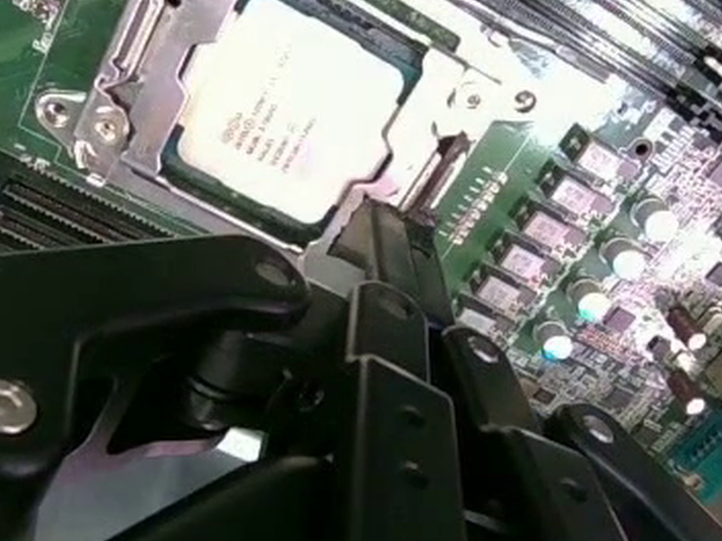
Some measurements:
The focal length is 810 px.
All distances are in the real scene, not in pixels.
Input: Next, the distance between the spot at column 333, row 216 and the spot at column 589, row 345.
Output: 3.2 inches
Input: Can the camera see the silvery cpu cover right now? Answer yes or no.
Output: yes
Input: Please verify whether the lens is less than 15 inches from the spot at column 25, row 119. Answer yes or no.
Output: yes
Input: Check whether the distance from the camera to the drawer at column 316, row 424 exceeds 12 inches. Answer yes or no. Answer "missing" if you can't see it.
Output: missing
